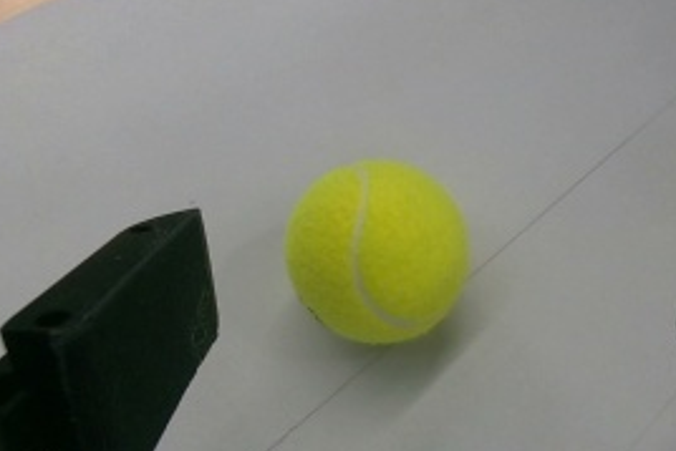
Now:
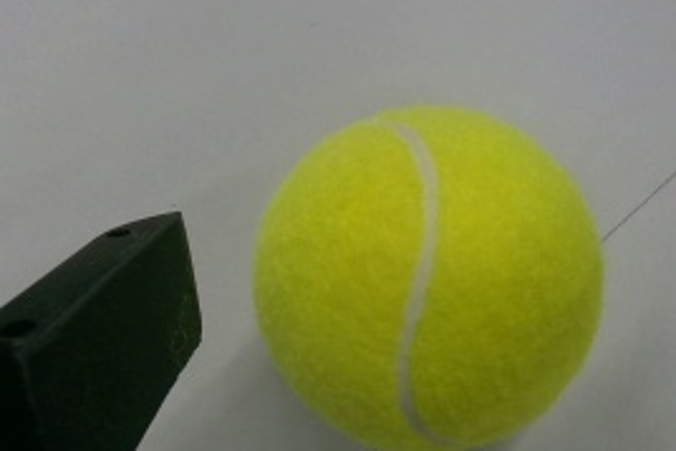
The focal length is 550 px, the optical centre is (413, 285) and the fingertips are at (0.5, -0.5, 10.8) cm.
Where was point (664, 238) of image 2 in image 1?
[540, 251]
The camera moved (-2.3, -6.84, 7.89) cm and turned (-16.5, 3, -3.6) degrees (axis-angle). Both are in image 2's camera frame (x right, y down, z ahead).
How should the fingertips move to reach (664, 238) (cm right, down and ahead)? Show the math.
Same point in image 1: (540, 251)
Lens distortion: small
Without the rotation = (540, 251) rotated by (16.5, -3, 3.6) degrees = (524, 94)
Parallax in y = 94 − 238 = -144 px
Pixels from centre = 94 − 285 = -191 px
Depth = (focal length × move down − pixels from centre × move ahead) ÷ parallax = (550 × (-6.84) − (-191) × 7.89) ÷ (-144) = (-3762 − (-1506.99)) ÷ (-144) = -2255.01 ÷ (-144) = 15.7 cm
Right of the camera = (x − centre x) × depth ÷ focal length = (664 − 413) × 15.7 ÷ 550 = 7.2 cm
Down from the camera = (y − centre y) × depth ÷ focal length = (238 − 285) × 15.7 ÷ 550 = -1.3 cm
From the fingertips = (right, down, depth) − fingertips = (7.2, -1.3, 15.7) − (0.5, -0.5, 10.8) = (6.7, -0.8, 4.9) cm
Is that point where the fingertips would close? no
